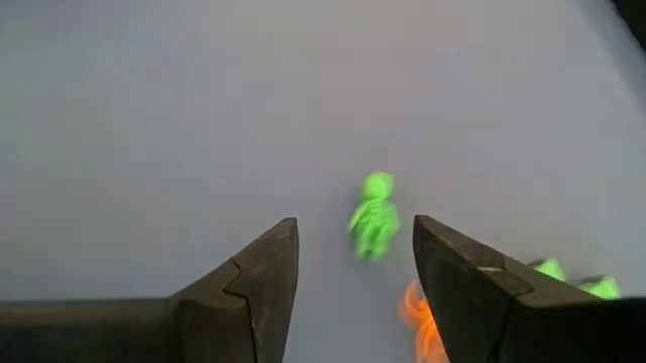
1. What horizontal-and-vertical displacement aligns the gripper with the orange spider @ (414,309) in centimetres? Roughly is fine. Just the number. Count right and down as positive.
(+3, +4)
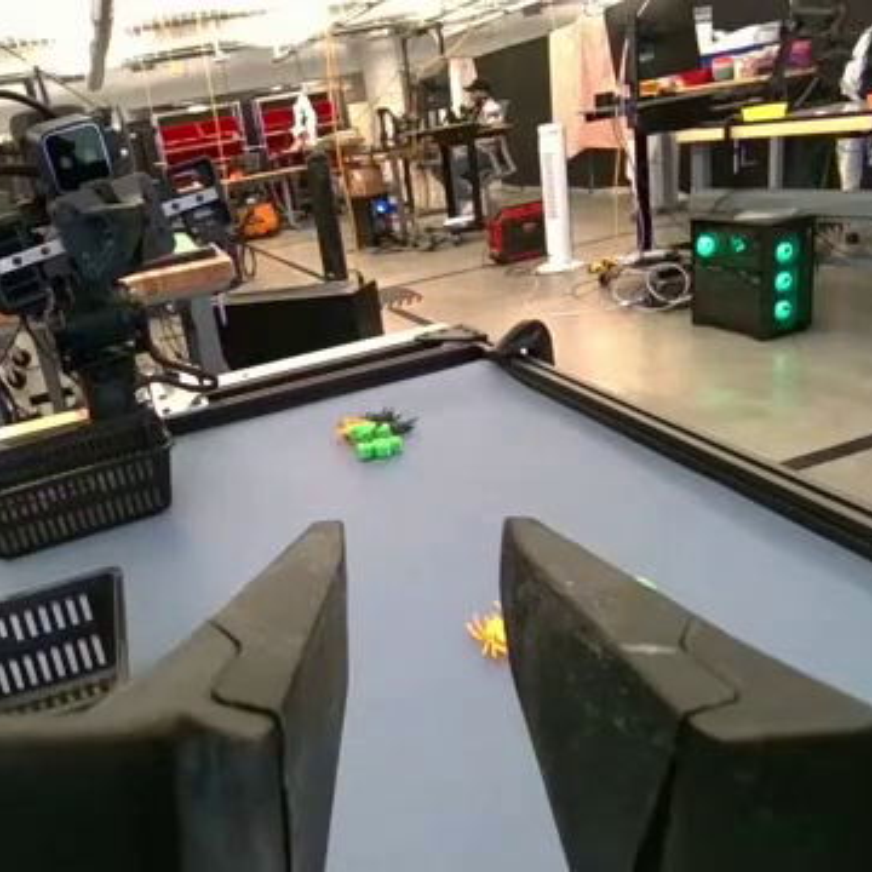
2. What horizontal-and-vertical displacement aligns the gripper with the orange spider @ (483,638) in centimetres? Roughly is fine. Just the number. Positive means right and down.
(+6, +17)
